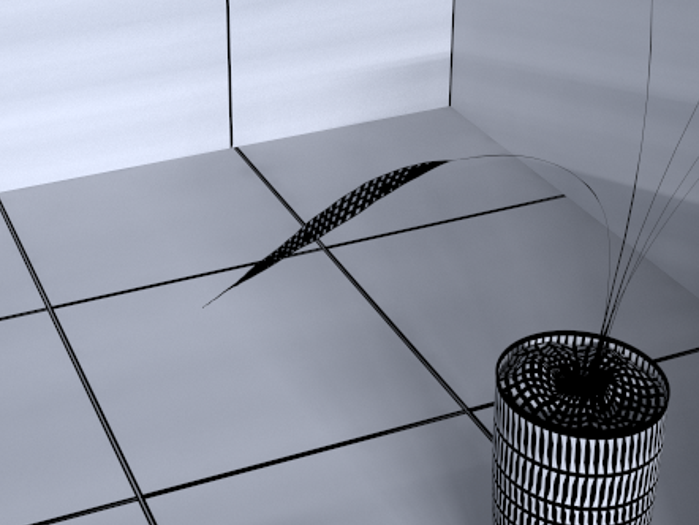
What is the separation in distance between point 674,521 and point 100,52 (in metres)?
1.60

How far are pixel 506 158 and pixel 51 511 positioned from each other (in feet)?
5.04

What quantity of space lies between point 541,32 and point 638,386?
143 cm

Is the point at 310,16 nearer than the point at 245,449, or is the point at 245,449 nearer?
the point at 245,449

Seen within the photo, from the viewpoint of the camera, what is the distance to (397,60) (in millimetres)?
3505

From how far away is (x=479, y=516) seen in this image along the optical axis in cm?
232

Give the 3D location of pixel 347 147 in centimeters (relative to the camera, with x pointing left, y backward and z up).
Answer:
(1, -343, 28)

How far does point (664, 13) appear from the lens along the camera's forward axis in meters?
2.75

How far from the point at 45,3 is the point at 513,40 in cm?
109

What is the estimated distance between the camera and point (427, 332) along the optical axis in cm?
276

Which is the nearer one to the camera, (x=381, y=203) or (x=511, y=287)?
(x=511, y=287)

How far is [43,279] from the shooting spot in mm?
2884

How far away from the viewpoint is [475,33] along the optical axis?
135 inches

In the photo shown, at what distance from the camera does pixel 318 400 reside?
2.56m

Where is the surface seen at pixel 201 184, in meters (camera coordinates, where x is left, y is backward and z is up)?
(0.34, -3.25, 0.18)

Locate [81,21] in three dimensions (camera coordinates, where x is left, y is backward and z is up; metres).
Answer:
(0.60, -3.08, 0.54)

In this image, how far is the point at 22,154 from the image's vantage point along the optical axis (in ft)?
10.4

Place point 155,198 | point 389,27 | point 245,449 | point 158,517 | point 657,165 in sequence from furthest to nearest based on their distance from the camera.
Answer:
point 389,27
point 155,198
point 657,165
point 245,449
point 158,517

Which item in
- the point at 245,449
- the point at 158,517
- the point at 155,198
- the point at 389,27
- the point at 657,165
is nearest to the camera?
the point at 158,517

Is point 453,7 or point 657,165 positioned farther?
point 453,7

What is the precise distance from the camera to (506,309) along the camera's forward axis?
9.29 feet

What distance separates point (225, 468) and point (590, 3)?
4.18 ft

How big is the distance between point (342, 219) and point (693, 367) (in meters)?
1.20
